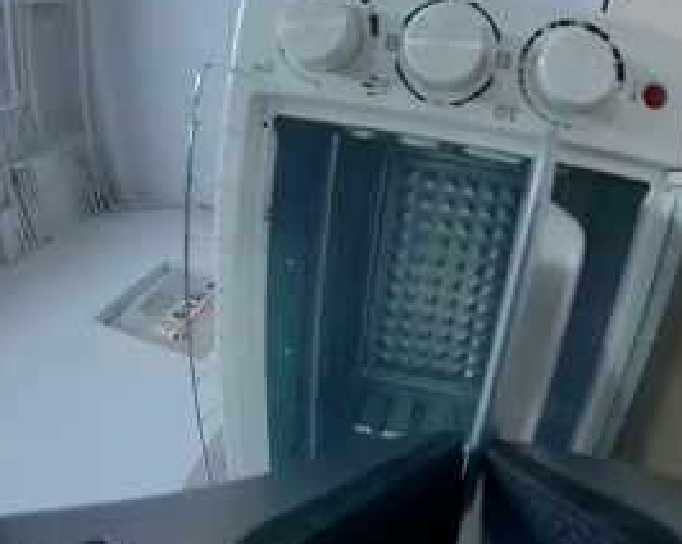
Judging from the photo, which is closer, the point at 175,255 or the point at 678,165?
the point at 678,165

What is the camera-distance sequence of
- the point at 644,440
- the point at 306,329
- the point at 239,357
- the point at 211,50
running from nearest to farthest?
the point at 644,440 < the point at 239,357 < the point at 306,329 < the point at 211,50

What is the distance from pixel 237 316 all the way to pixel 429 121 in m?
0.163

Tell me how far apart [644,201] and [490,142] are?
0.306 ft

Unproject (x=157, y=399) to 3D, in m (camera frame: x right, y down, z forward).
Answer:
(-0.603, 0.405, 1.262)

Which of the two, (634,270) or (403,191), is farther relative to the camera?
(403,191)

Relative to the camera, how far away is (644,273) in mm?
155

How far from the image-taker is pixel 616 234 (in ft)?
0.615

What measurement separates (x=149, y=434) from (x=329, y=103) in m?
1.247

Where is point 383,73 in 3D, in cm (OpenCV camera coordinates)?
(1.7, -9.9, 17.9)

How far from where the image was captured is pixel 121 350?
1.442 m

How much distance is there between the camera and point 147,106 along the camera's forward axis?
2062 mm

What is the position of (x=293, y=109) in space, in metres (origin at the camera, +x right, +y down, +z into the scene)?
(-0.029, -0.087, 0.207)

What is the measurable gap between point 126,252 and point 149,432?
1130 mm

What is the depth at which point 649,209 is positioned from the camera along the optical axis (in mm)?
156

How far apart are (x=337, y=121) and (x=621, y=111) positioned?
0.488 ft

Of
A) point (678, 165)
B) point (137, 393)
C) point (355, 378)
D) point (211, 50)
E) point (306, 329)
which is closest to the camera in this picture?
point (678, 165)

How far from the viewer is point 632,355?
0.525 feet

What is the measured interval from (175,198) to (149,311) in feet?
2.927

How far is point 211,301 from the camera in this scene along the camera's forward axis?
171.5 centimetres

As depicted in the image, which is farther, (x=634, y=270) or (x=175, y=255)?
(x=175, y=255)

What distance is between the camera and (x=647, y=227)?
15.6cm

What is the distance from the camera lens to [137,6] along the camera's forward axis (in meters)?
1.777
